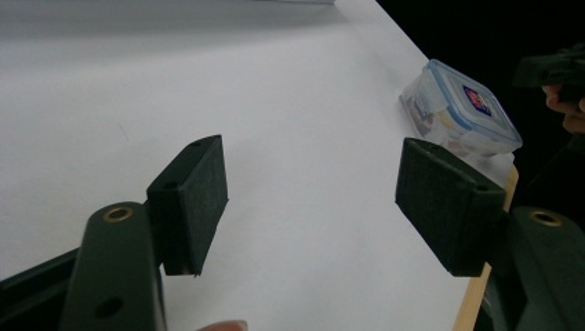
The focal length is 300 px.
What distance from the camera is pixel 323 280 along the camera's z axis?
0.169 metres

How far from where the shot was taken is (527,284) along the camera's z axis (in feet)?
0.190

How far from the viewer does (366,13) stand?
1.435 ft

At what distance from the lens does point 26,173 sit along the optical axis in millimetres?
125

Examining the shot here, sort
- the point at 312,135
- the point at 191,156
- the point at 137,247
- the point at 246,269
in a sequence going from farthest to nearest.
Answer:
the point at 312,135 → the point at 246,269 → the point at 191,156 → the point at 137,247

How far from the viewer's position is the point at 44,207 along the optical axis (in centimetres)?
12.2

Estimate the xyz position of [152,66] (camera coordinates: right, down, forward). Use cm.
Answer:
(-8.8, -6.2, 18.8)

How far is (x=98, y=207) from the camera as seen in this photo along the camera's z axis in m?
0.132

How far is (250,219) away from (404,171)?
3.61 inches

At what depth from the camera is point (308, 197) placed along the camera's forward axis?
0.644 feet

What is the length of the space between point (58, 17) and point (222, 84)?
10.0 centimetres

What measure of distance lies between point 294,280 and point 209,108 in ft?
0.389

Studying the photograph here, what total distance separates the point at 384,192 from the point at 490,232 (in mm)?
164

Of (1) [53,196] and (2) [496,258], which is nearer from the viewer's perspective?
(2) [496,258]

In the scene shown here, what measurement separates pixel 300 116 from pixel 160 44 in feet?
0.362

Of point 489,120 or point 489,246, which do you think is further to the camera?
point 489,120

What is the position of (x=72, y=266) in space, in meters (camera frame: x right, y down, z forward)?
(-0.047, 0.022, 0.063)

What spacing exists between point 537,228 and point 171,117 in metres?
0.172

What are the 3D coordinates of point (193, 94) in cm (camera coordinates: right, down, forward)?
(-6.3, -4.6, 19.4)

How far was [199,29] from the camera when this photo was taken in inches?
9.05

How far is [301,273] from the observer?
6.48 inches

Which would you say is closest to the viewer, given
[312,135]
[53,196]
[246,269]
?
[53,196]

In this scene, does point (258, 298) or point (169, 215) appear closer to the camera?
point (169, 215)
